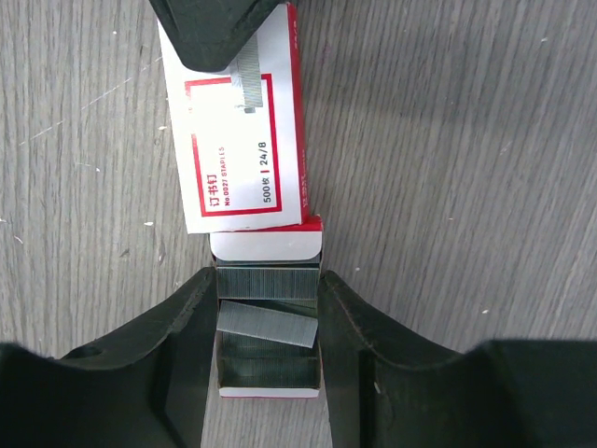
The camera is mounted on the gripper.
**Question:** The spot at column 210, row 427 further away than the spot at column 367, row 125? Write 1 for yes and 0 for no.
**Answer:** 1

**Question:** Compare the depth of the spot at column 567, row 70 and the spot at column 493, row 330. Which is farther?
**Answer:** The spot at column 493, row 330, it's more distant.

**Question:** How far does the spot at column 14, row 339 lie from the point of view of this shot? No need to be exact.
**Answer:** Roughly 15 cm from the viewpoint.

